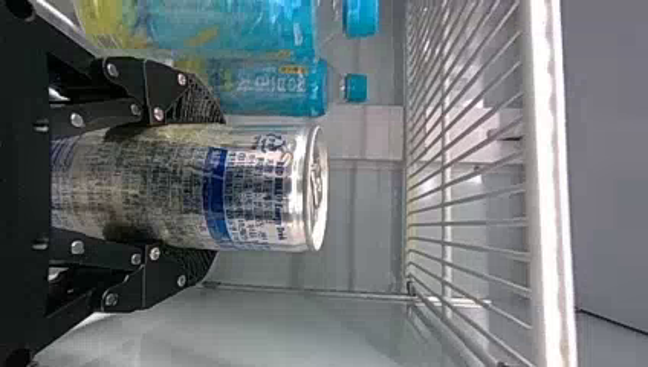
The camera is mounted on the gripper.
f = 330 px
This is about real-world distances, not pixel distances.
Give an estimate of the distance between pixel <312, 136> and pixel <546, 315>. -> Approximately 0.12 meters.
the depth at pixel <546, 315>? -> Pixel <546, 315> sits about 0.13 meters away.
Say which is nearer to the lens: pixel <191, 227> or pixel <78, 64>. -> Pixel <78, 64> is closer.
